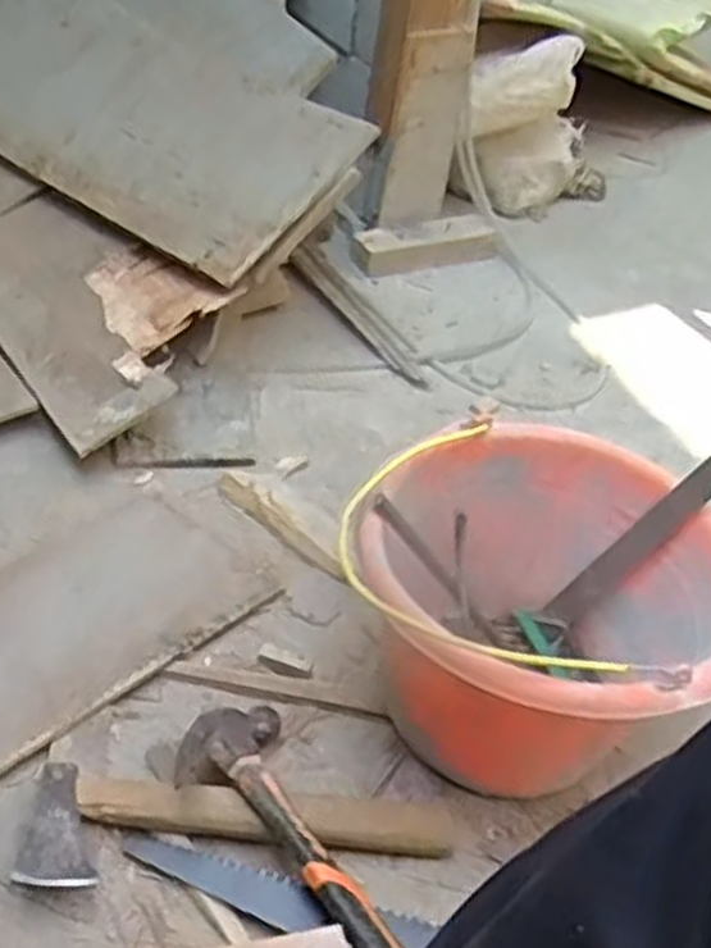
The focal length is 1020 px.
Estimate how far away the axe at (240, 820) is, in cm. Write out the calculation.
Endpoints: (38, 796), (458, 826)
Actual size ~ 31.0 cm
Size in pixels = sqrt((458 - 38)**2 + (826 - 796)**2) = 421 px
Distance from the camera = focal length * actual size / size in pixels = 1020 * 31.0 / 421 = 75.1 cm
